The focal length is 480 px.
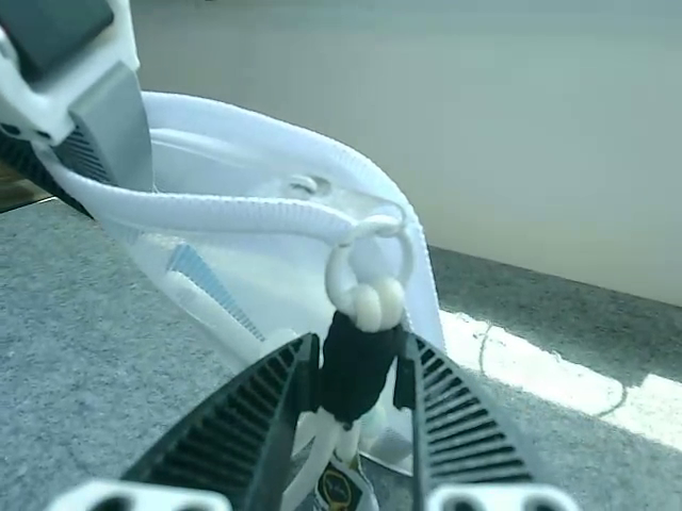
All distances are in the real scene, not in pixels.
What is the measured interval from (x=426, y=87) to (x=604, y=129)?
0.16m

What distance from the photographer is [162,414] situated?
30.0 cm

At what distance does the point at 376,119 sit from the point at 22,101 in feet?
1.31

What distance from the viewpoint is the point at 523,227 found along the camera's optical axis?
451mm

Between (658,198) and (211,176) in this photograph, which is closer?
(211,176)

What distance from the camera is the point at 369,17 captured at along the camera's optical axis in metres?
0.45

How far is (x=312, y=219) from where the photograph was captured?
0.12 m

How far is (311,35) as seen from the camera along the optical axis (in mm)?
489

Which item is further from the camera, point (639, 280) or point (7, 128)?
point (639, 280)

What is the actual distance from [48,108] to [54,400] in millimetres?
257

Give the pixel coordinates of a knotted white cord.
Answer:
(368, 303)

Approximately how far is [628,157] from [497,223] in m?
0.12

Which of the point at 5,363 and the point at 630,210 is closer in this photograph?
the point at 5,363

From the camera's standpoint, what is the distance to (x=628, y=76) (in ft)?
1.18

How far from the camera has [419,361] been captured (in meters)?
0.12

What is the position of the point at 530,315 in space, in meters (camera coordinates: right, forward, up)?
(0.145, 0.394, -0.049)

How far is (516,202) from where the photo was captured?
445 millimetres

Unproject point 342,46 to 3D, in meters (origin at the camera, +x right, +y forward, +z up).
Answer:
(-0.011, 0.475, 0.207)
